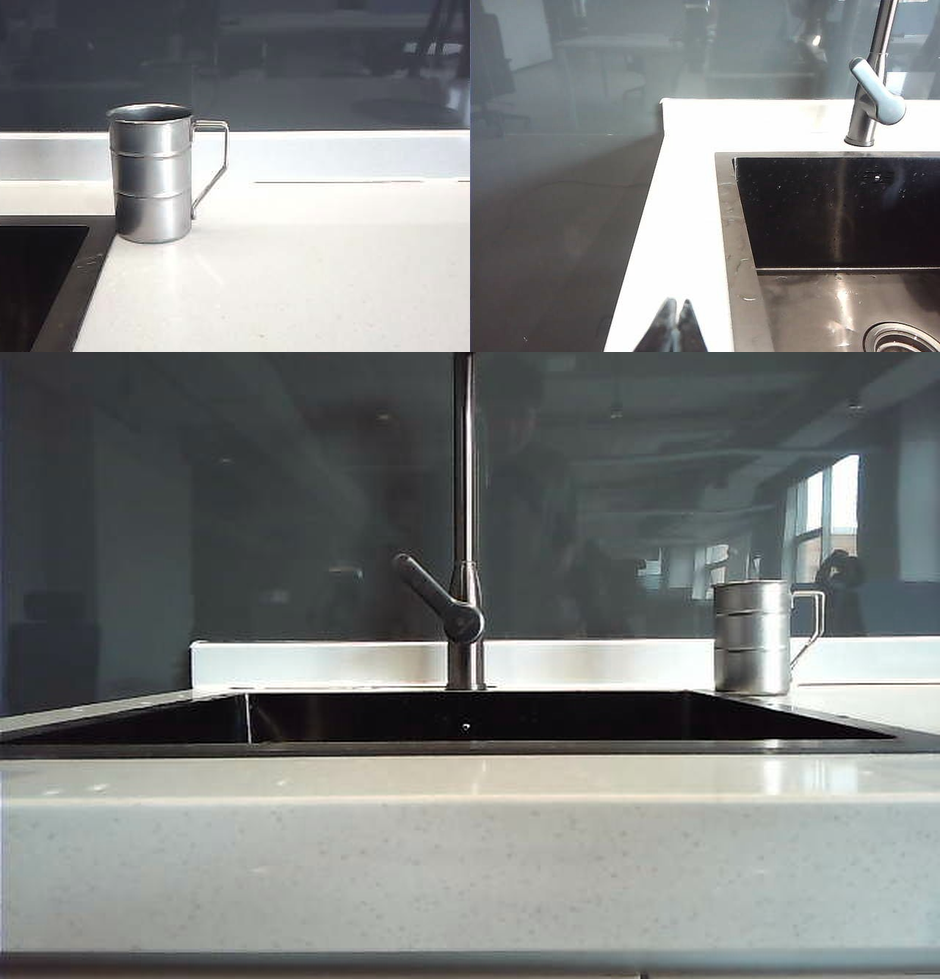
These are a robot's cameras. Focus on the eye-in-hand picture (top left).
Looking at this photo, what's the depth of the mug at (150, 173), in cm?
43.4 centimetres
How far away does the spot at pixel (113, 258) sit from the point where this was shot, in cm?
42.7 centimetres
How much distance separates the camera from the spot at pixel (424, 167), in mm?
620 millimetres
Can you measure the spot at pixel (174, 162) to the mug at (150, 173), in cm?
2.2 centimetres
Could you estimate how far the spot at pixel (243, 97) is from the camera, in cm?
61.1 centimetres
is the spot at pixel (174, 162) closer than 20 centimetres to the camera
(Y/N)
N
